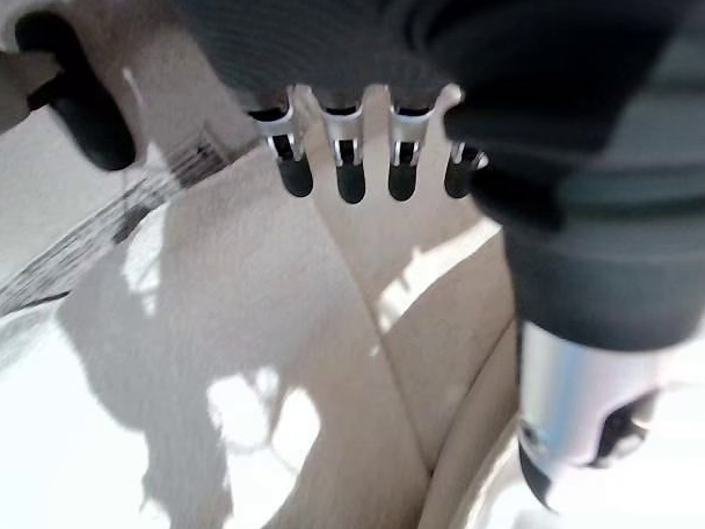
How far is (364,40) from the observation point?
0.239 ft

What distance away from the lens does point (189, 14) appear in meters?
0.080

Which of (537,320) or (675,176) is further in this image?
(537,320)

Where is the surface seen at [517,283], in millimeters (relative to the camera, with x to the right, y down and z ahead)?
(37, 4, 82)

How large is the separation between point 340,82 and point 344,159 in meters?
0.084

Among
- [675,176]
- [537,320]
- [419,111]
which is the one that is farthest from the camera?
[419,111]

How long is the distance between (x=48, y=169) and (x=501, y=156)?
0.713 meters

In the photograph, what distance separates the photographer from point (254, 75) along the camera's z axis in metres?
0.098

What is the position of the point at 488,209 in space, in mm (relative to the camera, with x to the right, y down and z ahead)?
(28, -11, 75)

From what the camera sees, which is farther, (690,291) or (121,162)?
(121,162)

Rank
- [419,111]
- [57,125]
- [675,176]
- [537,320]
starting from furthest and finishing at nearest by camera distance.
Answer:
1. [57,125]
2. [419,111]
3. [537,320]
4. [675,176]

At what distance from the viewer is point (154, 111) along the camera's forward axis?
61.4cm

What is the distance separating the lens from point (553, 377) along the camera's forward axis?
3.83 inches

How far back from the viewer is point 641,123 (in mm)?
50

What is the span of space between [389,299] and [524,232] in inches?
10.78

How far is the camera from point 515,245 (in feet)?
0.243

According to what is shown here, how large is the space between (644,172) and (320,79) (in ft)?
0.241

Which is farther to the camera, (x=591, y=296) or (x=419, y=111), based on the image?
(x=419, y=111)

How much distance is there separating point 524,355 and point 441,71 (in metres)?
0.080

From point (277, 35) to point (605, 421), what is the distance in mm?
125

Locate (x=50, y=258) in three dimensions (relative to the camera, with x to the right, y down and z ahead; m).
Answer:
(-0.477, -0.009, 0.579)

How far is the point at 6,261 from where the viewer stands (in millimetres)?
547

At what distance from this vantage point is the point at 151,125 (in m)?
0.612
